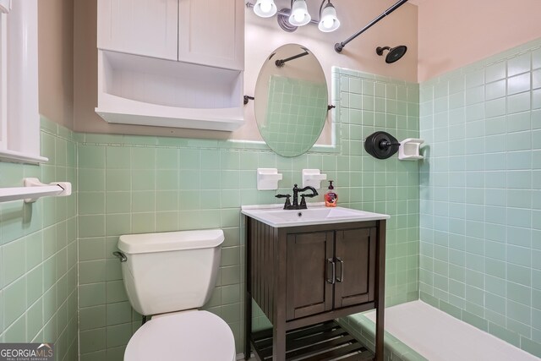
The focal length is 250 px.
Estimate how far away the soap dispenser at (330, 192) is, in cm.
163.3
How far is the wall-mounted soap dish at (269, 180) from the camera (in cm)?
151.5
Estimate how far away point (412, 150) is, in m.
1.894
